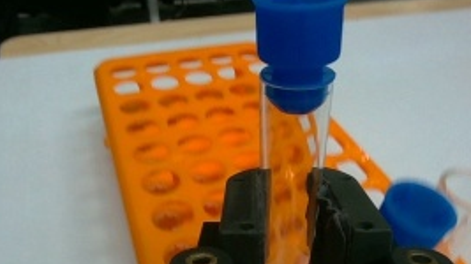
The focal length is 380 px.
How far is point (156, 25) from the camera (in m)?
0.465
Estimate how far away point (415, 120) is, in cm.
31.8
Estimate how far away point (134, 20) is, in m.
1.881
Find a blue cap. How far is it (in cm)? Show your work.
Position in the image: (418, 215)
Endpoints: (389, 188), (440, 239)
Size in the image = √((440 − 389)² + (239 − 188)²) = 72 px
Physical size ≈ 1.4 cm
Depth = focal length × physical size ÷ size in the image = 380 × 1.4 ÷ 72 = 7.4 cm
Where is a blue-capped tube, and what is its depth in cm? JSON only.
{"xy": [297, 11], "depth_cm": 5.4}
